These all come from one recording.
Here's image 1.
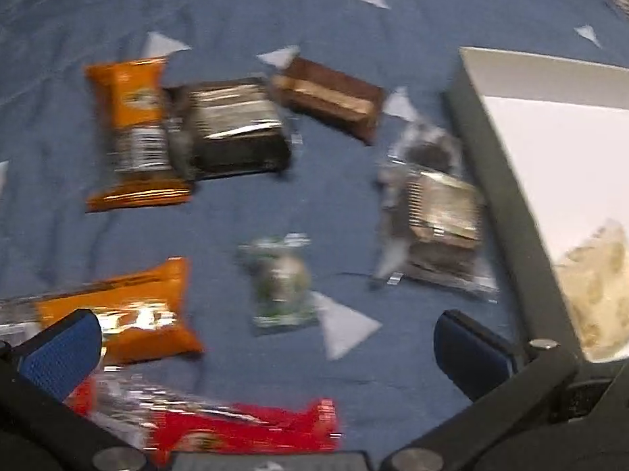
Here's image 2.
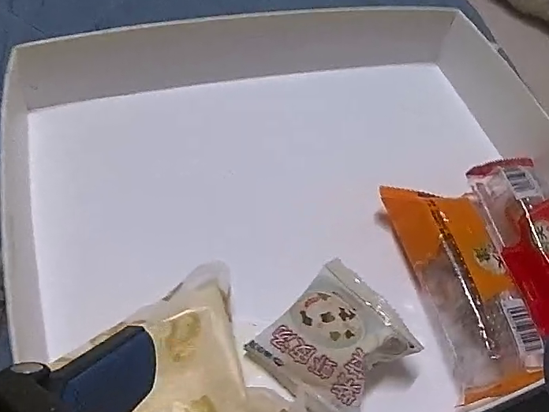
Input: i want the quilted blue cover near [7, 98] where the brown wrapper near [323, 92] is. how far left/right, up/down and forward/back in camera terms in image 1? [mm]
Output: 238 right, 5 up and 38 forward
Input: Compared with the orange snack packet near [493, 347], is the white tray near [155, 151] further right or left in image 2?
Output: left
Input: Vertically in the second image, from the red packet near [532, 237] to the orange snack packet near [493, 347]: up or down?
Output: down
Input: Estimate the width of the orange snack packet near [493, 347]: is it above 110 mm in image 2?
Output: no
